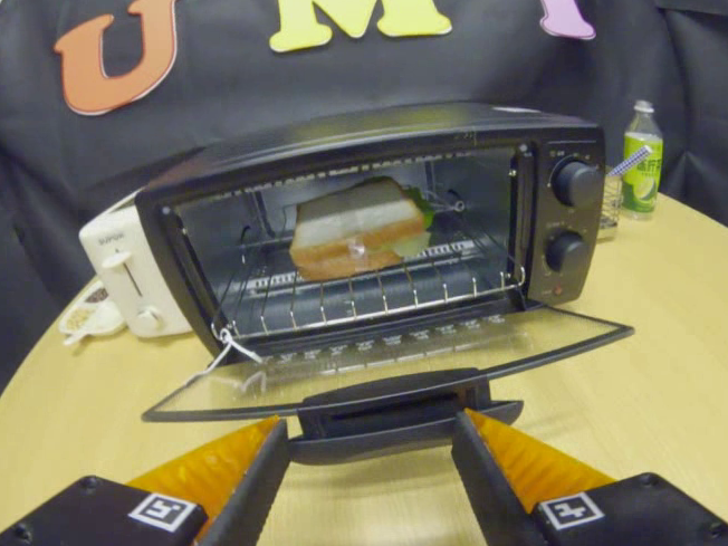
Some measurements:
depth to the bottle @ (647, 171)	36.9 centimetres
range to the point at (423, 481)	17.5 centimetres
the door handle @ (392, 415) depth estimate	14.3 centimetres
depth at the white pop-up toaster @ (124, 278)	31.4 centimetres
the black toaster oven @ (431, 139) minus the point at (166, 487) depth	12.4 centimetres
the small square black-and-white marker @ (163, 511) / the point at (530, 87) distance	85.1 centimetres
